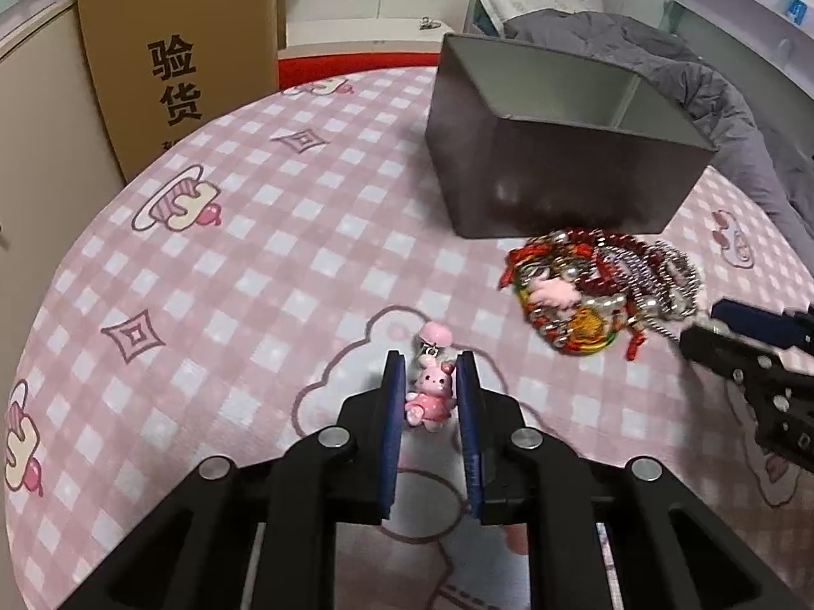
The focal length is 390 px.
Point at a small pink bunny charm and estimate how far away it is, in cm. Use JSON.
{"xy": [429, 408], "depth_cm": 11.9}
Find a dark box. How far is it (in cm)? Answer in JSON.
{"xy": [542, 139], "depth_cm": 14.5}
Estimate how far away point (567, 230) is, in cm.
19.1
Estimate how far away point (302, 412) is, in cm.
12.3
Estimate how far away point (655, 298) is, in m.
0.174
